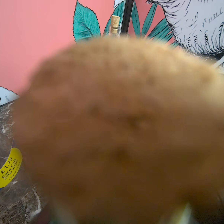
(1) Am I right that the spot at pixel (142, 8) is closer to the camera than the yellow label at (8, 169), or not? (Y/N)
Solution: N
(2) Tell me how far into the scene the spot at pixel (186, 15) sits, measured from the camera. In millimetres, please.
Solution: 506 millimetres
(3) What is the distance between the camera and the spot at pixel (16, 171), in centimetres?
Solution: 21.9 centimetres
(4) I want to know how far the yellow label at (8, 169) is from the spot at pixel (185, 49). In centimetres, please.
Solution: 70.9 centimetres
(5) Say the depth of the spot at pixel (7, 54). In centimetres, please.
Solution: 39.2 centimetres
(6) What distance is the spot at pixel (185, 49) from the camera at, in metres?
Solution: 0.563 metres
